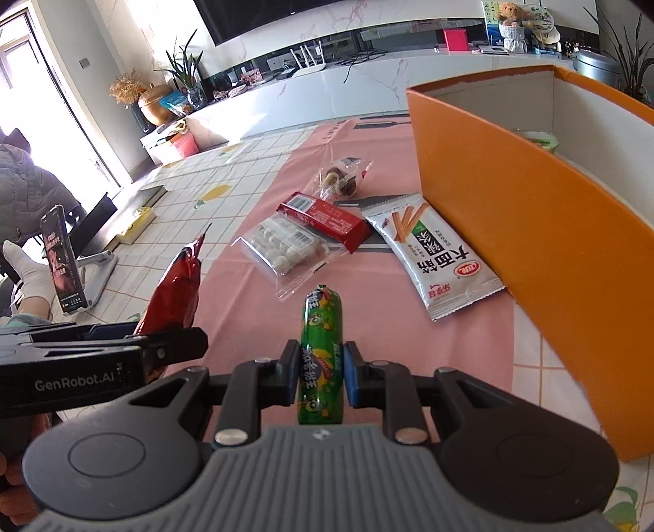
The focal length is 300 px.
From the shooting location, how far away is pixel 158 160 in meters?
2.30

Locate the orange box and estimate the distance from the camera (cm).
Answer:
(531, 254), 15.6 cm

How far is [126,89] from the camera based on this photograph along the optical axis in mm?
1786

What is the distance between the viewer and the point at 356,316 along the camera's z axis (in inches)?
8.97

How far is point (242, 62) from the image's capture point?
171.7 cm

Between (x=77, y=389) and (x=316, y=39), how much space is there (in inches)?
80.30

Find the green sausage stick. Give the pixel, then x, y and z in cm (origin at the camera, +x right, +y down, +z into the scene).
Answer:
(321, 356), at (-0.1, 3.4, 12.9)

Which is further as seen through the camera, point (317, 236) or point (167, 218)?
point (167, 218)

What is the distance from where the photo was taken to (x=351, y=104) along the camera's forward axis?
60.36 inches

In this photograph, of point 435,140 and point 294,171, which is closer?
point 435,140

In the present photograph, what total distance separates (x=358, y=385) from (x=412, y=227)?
0.623 ft

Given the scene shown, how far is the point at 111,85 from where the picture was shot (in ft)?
5.64

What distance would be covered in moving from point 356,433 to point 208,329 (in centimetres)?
23.6

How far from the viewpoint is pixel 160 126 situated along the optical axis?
6.372 feet

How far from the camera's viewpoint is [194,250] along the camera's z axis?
171 mm

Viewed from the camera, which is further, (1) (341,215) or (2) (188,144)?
(2) (188,144)

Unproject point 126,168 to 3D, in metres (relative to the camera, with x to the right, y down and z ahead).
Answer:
(-1.831, -1.007, 2.294)

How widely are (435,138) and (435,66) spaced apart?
57.39 inches

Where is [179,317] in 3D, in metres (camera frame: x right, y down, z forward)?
(-0.080, 0.023, 0.157)
